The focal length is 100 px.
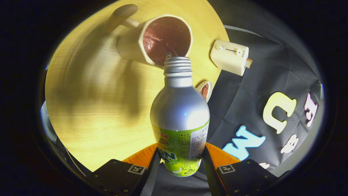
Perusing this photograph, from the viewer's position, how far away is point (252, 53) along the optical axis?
499 mm

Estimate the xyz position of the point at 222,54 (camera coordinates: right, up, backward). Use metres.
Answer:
(0.229, 0.252, -0.386)

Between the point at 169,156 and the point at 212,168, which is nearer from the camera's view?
the point at 212,168

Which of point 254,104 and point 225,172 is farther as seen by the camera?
point 254,104

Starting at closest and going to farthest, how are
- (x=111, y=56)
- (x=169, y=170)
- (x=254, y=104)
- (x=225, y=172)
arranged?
(x=225, y=172) < (x=169, y=170) < (x=111, y=56) < (x=254, y=104)

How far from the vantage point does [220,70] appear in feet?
2.01

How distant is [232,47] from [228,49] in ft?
0.10

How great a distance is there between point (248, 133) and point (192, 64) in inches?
26.83

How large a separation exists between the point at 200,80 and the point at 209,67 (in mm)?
112

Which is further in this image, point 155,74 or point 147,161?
point 155,74

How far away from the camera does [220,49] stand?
14.95 inches

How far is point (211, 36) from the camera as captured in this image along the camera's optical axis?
385 mm

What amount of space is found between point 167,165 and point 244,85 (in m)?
0.73

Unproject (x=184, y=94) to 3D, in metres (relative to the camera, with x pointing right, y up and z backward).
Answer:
(0.009, 0.003, -0.083)

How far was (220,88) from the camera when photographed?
2.210 feet

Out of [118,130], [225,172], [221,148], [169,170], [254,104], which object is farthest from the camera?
[221,148]

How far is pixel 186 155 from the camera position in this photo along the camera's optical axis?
0.09 meters

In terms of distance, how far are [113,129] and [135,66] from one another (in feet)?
0.73

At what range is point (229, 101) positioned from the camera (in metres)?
0.63

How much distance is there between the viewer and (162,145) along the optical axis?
9.4cm

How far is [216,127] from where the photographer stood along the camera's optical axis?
681 millimetres

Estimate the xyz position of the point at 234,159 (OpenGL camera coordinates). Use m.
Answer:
(0.068, -0.080, -0.074)

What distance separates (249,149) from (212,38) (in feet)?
3.08
